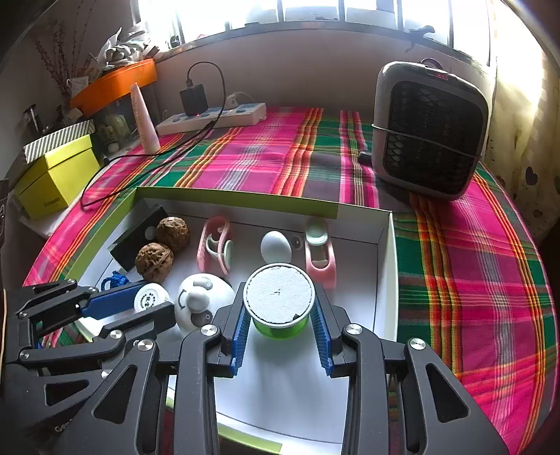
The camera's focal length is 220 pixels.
Query: Report the depth value at the spot at pixel (283, 198). Report lengths in mm. Answer in JSON.
Result: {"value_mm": 152}
Query: Which is closest to the camera between the spot at pixel (330, 294) and the spot at pixel (319, 156)? Answer in JSON.
Result: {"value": "spot at pixel (330, 294)"}
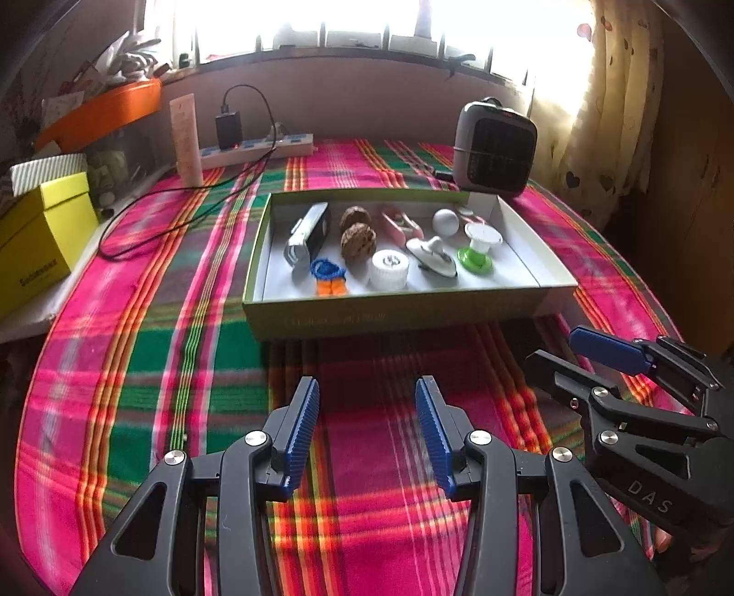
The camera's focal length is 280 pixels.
Query: Report the depth value at the spot at pixel (214, 460). Report lengths in mm. Answer in JSON.
Result: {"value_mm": 68}
Query: Which is closest to the camera between the spot at pixel (344, 160) and the spot at pixel (325, 291)? Answer in JSON.
Result: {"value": "spot at pixel (325, 291)"}
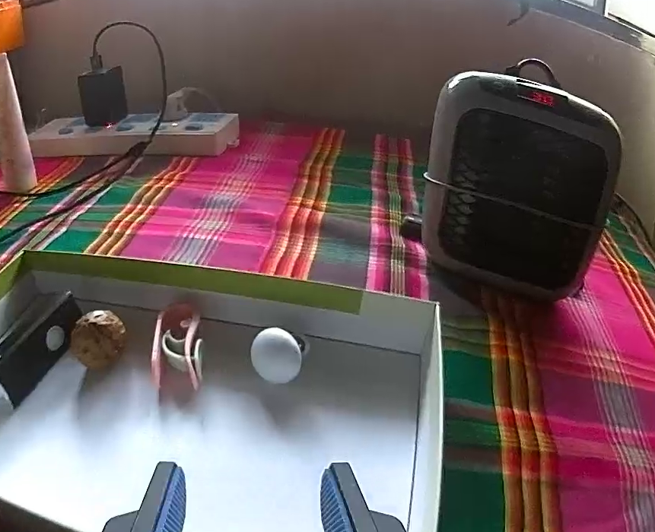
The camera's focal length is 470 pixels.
Query: Report the depth value at the spot at pixel (3, 402). Report lengths in mm. Answer in JSON.
Result: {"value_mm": 186}
Query: Which is closest to the camera between the spot at pixel (513, 416) and the spot at pixel (151, 165)? Answer in JSON.
Result: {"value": "spot at pixel (513, 416)"}
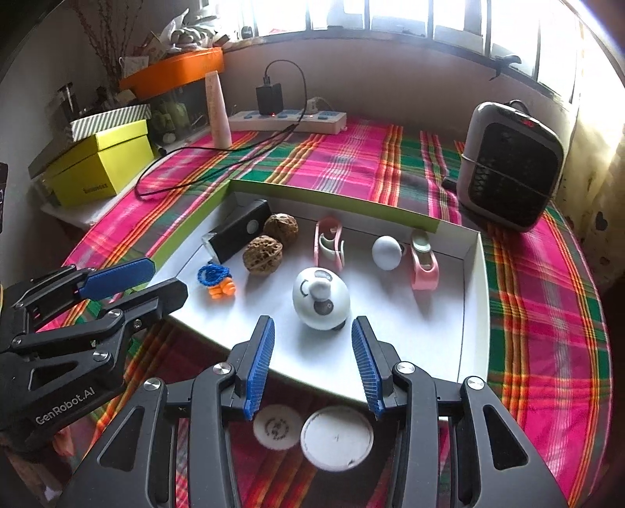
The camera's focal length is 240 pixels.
Query: Report the depth value at the spot at pixel (241, 293). Report lengths in mm. Answer in JSON.
Result: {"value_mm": 179}
Query: Which is closest to the camera between the spot at pixel (372, 140) and the spot at pixel (241, 395)? Answer in JSON.
Result: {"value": "spot at pixel (241, 395)"}
